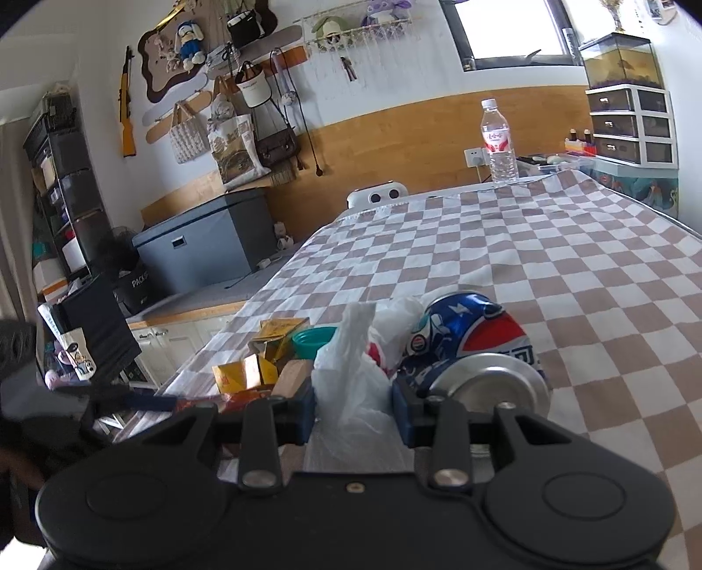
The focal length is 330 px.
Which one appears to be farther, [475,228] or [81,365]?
[81,365]

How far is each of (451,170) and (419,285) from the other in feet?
3.979

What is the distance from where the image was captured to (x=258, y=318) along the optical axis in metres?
0.400

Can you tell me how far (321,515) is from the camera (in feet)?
0.155

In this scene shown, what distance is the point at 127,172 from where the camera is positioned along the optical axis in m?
1.674

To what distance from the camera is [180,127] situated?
1.439 metres

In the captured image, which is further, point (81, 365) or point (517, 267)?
point (81, 365)

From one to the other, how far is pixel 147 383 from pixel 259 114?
63.21 inches

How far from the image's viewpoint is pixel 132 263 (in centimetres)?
152.6

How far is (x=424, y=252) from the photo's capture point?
0.451 m

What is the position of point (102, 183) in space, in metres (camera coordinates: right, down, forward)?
(-1.629, -0.773, 1.493)

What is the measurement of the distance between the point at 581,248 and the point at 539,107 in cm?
126.9

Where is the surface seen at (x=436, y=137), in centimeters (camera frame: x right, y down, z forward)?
(35.1, -75.3, 130.8)

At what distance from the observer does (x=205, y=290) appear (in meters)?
1.448

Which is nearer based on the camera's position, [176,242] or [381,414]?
[381,414]

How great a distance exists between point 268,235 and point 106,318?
3.036ft

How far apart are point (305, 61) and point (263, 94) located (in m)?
0.265

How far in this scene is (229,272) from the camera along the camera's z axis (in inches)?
56.31

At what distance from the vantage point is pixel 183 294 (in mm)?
1516

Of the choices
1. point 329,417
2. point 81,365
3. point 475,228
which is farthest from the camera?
point 81,365

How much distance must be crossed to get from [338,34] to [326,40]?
0.064 meters

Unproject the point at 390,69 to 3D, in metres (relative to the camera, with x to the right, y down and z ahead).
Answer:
(0.144, -1.065, 1.195)

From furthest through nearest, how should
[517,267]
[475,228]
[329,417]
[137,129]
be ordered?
[137,129] → [475,228] → [517,267] → [329,417]
